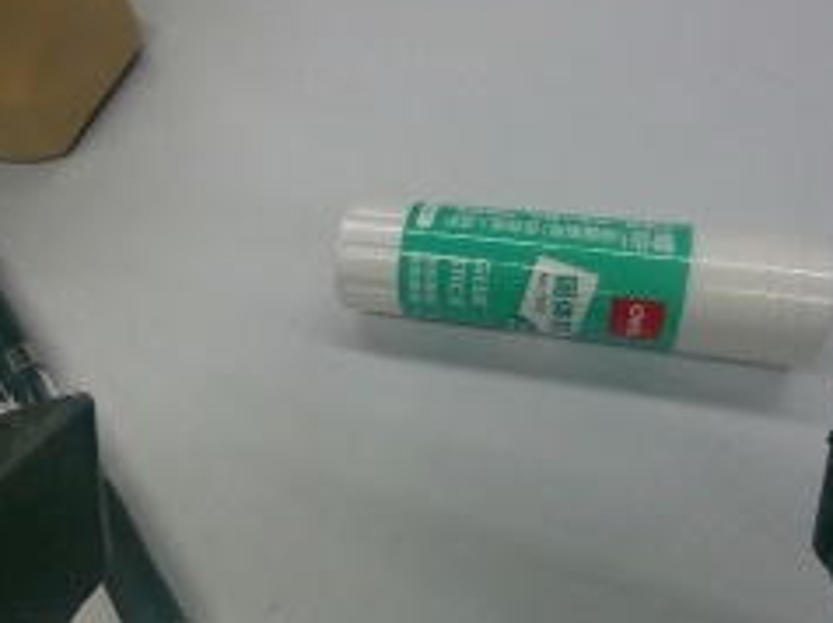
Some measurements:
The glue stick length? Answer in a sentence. It comes to about 0.093 m.
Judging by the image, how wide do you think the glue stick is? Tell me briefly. Close to 0.023 m.
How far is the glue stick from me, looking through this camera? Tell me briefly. Maybe 0.140 m.
